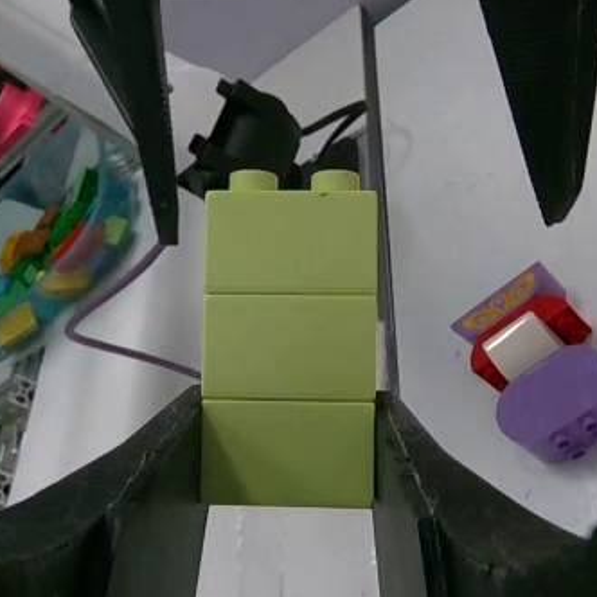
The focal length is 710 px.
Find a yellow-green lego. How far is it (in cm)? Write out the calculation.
Location: (290, 263)
Edge pixels: (287, 506), (292, 193)
Span in pixels = sqrt((292 - 287)^2 + (506 - 193)^2) = 313 px
Real span ≈ 5.7 cm
Depth = focal length * real span / span in pixels = 710 * 5.7 / 313 = 12.9 cm
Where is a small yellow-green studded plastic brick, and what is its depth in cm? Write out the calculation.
Location: (274, 452)
Edge pixels: (286, 506), (289, 402)
Span in pixels = sqrt((289 - 286)^2 + (506 - 402)^2) = 104 px
Real span ≈ 1.9 cm
Depth = focal length * real span / span in pixels = 710 * 1.9 / 104 = 13.0 cm
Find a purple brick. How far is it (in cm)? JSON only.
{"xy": [565, 407], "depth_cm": 34.6}
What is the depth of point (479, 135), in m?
0.528
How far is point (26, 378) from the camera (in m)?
0.875
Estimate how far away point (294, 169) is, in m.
0.535
